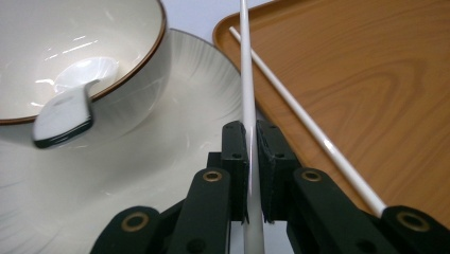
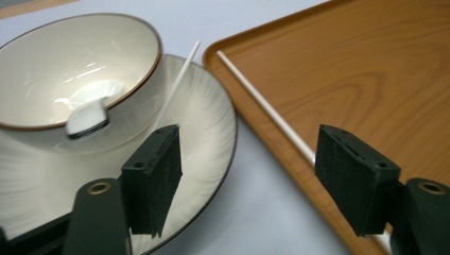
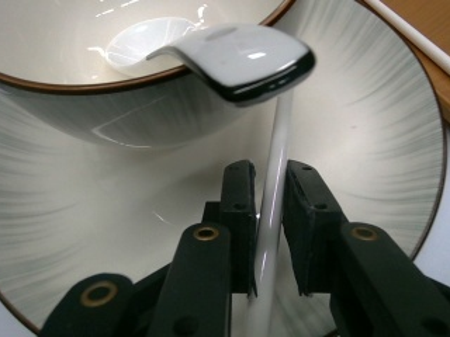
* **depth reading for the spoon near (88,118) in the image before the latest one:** 3.9 inches
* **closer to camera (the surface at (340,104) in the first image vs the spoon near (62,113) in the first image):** the spoon near (62,113) in the first image
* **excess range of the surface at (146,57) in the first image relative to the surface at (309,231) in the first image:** 1.6 inches
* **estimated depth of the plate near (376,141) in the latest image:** 4.9 inches
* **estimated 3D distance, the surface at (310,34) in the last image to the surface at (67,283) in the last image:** 6.1 inches
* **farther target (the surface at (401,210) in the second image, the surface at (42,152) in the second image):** the surface at (42,152) in the second image
